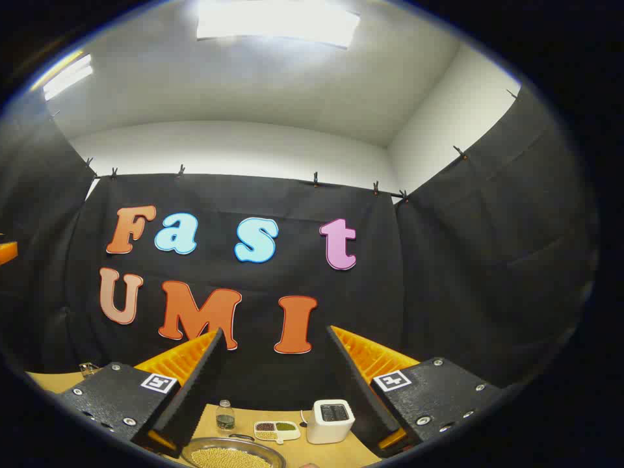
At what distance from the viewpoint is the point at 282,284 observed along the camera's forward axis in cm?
74.6

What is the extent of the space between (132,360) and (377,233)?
4.244 feet

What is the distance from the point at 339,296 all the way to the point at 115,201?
1.234 meters

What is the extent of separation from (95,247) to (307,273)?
1.009 metres

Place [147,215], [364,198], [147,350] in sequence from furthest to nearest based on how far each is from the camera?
[364,198]
[147,215]
[147,350]

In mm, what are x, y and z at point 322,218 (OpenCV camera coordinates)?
(47, -82, 943)

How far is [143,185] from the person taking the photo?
802mm

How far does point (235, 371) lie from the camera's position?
0.558 m

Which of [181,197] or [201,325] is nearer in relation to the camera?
[201,325]

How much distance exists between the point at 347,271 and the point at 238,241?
18.41 inches

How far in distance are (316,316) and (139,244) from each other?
2.685 feet

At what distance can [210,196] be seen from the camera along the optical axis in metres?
0.871

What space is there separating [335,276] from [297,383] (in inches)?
20.38

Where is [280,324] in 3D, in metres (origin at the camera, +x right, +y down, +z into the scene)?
(-0.103, 0.375, 0.686)

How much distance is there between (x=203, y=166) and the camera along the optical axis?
1.523m

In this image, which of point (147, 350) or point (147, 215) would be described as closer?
point (147, 350)

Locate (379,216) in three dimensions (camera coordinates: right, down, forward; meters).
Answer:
(0.353, -0.105, 1.042)

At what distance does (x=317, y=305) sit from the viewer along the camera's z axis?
0.753 m

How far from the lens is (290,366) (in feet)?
2.051

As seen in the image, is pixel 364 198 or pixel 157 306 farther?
pixel 364 198

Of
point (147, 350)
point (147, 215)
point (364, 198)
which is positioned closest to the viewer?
point (147, 350)

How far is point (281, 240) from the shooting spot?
0.838 meters

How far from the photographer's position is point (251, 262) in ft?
2.509
